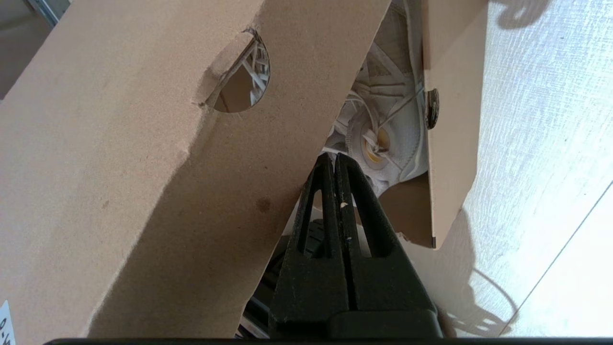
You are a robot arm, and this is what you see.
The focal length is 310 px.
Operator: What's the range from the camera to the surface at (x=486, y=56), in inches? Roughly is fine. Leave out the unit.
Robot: 11
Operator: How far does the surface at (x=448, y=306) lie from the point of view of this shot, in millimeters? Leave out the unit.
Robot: 604
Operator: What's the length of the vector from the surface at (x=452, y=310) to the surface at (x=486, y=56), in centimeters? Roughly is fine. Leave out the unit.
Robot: 51
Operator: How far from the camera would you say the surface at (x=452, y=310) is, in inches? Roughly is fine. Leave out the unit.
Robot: 24
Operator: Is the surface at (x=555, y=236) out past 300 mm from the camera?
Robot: Yes
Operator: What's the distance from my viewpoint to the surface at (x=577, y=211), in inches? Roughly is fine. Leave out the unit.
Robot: 13
